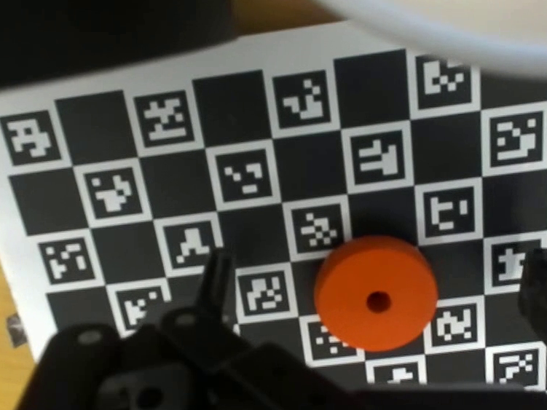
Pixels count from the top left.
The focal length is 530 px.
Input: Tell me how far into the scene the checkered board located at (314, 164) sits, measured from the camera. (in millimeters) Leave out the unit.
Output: 157
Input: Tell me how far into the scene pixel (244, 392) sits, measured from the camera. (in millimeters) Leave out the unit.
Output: 88
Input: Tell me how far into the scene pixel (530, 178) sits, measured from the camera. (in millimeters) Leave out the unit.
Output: 157
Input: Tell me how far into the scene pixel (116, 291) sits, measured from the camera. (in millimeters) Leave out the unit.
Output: 174
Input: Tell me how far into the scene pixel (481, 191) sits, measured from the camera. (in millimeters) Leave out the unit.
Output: 158
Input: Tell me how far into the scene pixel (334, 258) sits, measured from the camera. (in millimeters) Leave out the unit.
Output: 162
